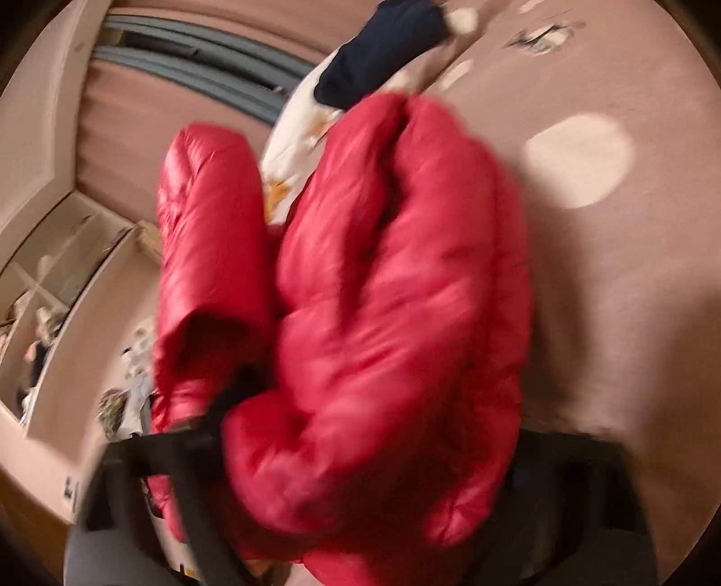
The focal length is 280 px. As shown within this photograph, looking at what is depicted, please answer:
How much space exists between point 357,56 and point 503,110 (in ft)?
1.404

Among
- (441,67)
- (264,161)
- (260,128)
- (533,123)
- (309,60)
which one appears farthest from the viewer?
(260,128)

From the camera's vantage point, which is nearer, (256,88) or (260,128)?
(256,88)

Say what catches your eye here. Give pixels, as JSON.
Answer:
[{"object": "jacket", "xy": [388, 289]}, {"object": "navy garment", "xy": [383, 50]}]

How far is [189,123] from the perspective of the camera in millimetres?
1092

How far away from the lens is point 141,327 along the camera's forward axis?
133.3 centimetres

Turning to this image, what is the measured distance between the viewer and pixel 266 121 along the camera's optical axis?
3.748 ft

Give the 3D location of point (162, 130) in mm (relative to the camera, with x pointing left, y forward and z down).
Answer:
(1171, 1084, -962)

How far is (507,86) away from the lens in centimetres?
14.9

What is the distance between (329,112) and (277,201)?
0.307 metres

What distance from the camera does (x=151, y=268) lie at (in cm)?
163.3

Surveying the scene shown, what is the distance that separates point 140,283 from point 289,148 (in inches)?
65.54

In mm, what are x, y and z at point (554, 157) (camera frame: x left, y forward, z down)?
(-96, 100, -68)

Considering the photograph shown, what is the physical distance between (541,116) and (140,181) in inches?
82.33

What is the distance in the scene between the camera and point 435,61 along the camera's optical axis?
1.115 feet

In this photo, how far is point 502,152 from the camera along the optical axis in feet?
0.450

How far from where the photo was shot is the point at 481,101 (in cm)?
17.7

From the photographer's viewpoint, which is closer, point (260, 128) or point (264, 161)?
point (264, 161)
